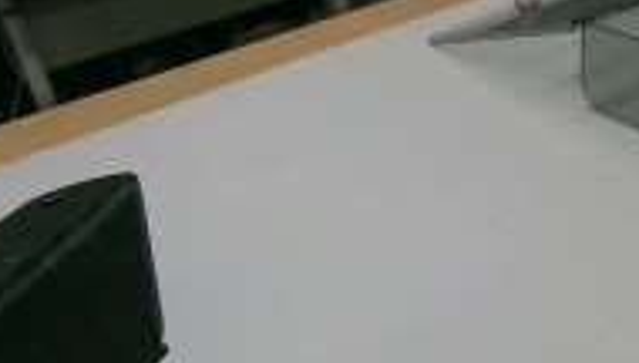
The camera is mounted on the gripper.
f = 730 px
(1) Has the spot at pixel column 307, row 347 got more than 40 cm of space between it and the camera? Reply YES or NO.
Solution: NO
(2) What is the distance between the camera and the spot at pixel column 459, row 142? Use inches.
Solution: The camera is 14.1 in from the spot at pixel column 459, row 142.
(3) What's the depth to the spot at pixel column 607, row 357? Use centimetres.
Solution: About 22.1 cm from the camera.
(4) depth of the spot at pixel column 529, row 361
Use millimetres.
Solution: Close to 227 mm.
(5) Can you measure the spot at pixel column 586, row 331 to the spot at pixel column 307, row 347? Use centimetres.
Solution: Approximately 9.5 cm.
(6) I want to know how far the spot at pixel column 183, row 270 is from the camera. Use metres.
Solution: I'd estimate 0.302 m.
